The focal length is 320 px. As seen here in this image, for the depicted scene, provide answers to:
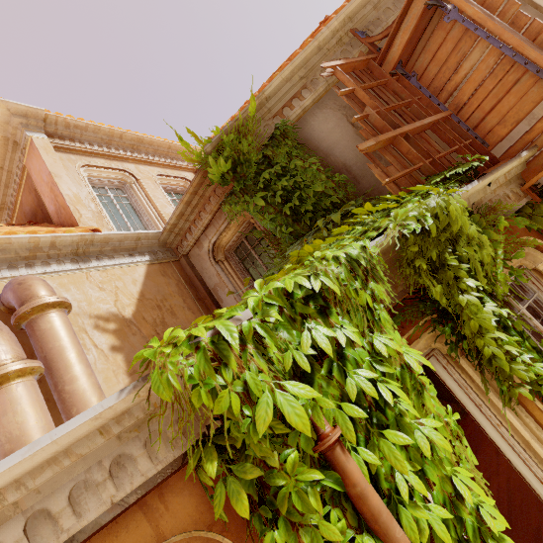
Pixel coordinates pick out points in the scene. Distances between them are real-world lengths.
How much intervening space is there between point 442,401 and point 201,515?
1010cm

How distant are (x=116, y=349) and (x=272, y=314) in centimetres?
448

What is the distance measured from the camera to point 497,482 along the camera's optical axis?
243 inches

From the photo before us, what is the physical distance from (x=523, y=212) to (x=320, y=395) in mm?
4503

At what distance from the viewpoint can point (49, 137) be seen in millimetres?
7869

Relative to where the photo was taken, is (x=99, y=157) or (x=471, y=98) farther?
(x=99, y=157)

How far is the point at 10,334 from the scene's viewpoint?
383 centimetres

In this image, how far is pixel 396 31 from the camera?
198 inches

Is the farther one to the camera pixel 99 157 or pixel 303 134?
pixel 99 157

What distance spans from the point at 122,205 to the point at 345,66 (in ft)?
21.9

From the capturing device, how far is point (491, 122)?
189 inches

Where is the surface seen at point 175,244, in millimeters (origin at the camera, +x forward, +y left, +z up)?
(7977, 2418, 681)

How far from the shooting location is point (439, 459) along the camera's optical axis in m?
2.34

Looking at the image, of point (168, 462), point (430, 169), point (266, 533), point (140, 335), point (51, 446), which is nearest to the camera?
point (51, 446)

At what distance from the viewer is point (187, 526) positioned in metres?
2.16

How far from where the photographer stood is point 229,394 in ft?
6.50

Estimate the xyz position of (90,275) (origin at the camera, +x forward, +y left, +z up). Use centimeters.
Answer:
(625, 357, -7)

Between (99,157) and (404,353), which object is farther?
(99,157)

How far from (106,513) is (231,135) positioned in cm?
582

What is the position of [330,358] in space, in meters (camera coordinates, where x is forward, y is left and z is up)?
(2.30, -0.43, -0.63)

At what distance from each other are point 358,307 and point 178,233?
6.11 metres

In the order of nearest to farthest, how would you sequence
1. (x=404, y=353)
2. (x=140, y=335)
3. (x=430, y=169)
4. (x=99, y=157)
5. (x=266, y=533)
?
1. (x=266, y=533)
2. (x=404, y=353)
3. (x=430, y=169)
4. (x=140, y=335)
5. (x=99, y=157)

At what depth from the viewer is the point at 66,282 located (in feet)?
19.2
